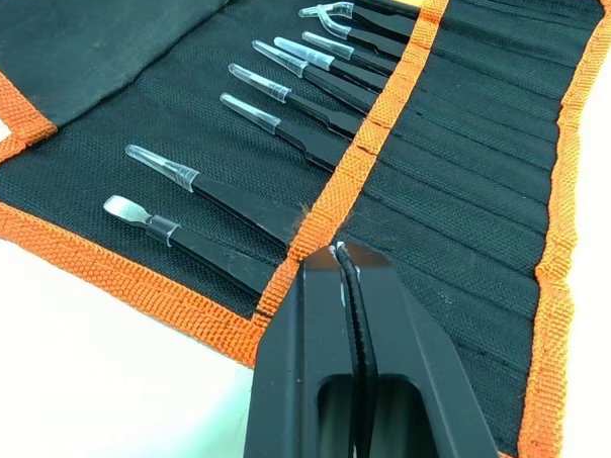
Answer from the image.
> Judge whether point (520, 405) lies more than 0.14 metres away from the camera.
no
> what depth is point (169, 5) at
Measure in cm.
Somewhere near 15.4 centimetres.
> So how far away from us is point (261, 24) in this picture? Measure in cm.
The depth is 15.9 centimetres.
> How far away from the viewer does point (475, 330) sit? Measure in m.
Roughly 0.098 metres from the viewpoint.
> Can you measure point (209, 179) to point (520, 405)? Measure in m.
Straight line: 0.097 metres.
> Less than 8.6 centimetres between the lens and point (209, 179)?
no
